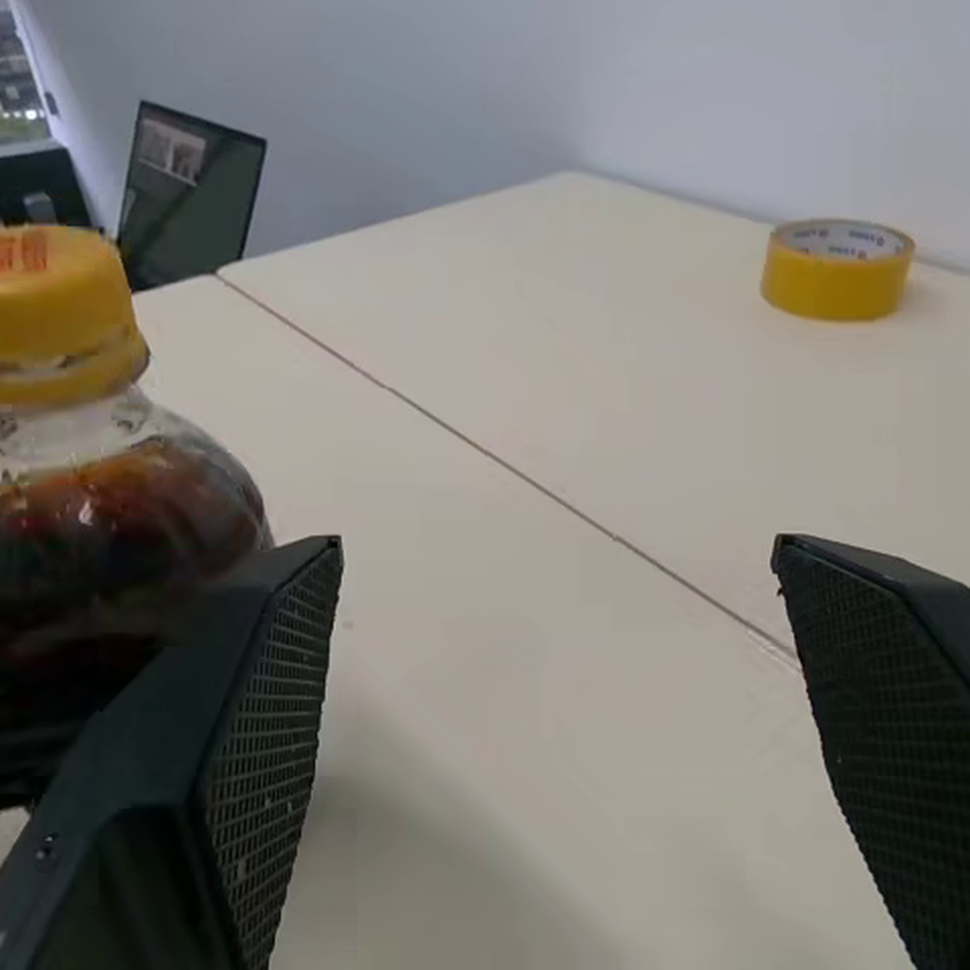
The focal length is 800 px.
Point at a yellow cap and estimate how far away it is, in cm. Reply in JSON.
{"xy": [31, 302], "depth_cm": 12.2}
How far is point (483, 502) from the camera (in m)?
0.370
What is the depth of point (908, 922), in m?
0.073
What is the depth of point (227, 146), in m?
0.852
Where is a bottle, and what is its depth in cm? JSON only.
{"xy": [89, 510], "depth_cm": 14.4}
